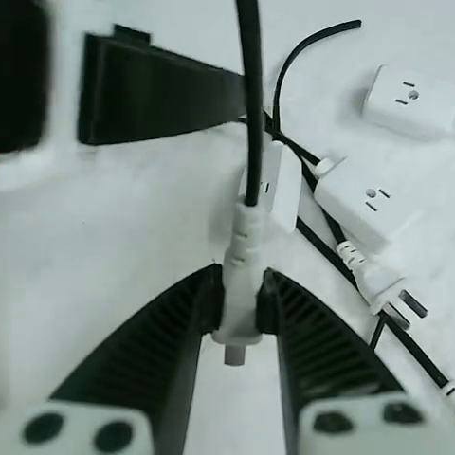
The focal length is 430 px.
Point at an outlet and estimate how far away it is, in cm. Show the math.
Location: (418, 104)
Edge pixels: (407, 134), (427, 75)
Size in pixels = √((427 - 407)² + (134 - 75)²) = 62 px
Physical size ≈ 3.8 cm
Depth = focal length · physical size / size in pixels = 430 · 3.8 / 62 = 26.4 cm
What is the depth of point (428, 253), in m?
0.234
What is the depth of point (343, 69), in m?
0.289
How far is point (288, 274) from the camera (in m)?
0.236
